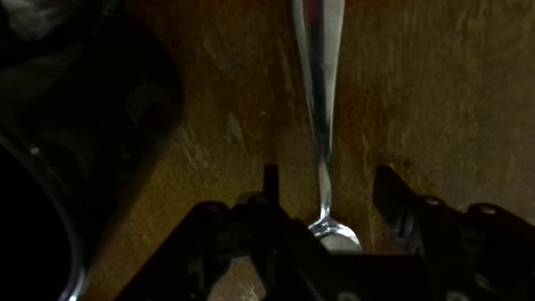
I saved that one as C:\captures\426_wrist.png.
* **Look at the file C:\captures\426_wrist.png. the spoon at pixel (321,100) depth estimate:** 6 inches
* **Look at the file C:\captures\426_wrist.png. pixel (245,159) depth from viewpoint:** 7 inches
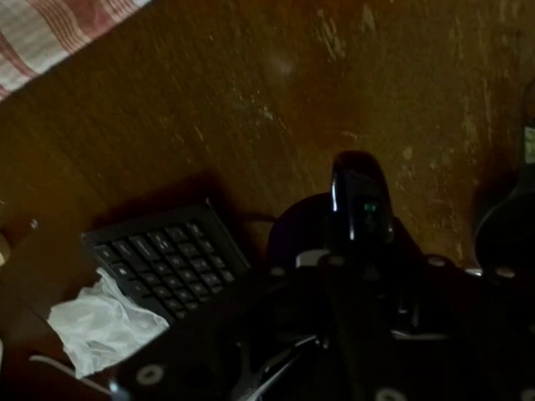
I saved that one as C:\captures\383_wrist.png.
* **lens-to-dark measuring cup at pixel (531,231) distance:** 13 inches
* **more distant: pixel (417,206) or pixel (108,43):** Pixel (417,206)
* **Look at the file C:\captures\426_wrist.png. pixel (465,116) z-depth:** 6 inches
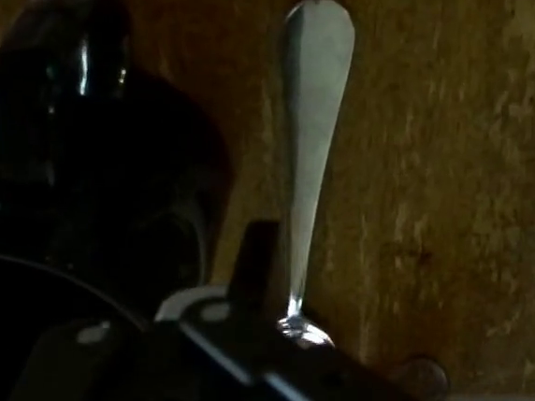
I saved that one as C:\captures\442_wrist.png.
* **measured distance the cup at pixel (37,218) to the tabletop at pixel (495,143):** 6 inches
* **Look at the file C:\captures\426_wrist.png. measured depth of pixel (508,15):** 5 inches
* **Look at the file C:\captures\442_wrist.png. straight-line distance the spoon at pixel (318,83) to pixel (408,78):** 1 inch
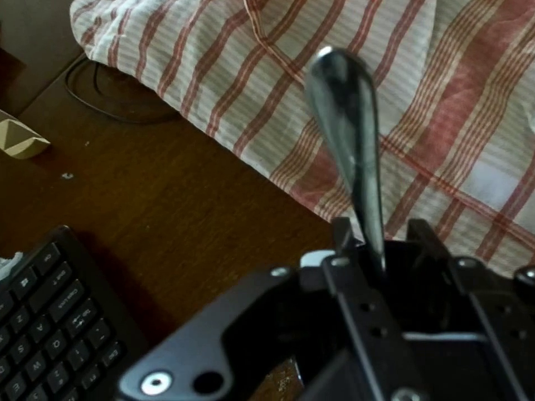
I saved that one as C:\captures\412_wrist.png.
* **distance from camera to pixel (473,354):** 3 inches
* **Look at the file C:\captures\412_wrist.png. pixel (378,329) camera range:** 3 inches
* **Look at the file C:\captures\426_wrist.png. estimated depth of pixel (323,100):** 6 inches
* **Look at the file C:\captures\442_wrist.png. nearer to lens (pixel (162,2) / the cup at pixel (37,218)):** The cup at pixel (37,218)
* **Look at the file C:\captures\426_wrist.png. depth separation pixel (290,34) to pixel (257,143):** 1 inch
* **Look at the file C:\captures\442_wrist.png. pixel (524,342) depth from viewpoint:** 11 inches
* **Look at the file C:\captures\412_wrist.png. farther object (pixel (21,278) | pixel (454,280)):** Pixel (21,278)
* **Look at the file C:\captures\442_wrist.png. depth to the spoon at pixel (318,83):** 9 inches
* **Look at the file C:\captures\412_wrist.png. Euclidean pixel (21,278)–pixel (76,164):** 4 inches
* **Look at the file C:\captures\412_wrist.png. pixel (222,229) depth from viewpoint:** 12 inches
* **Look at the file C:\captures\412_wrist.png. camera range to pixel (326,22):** 12 inches
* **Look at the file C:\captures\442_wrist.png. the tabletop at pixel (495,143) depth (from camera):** 9 inches
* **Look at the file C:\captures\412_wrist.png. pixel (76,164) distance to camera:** 14 inches
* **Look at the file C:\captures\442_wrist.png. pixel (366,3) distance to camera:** 8 inches
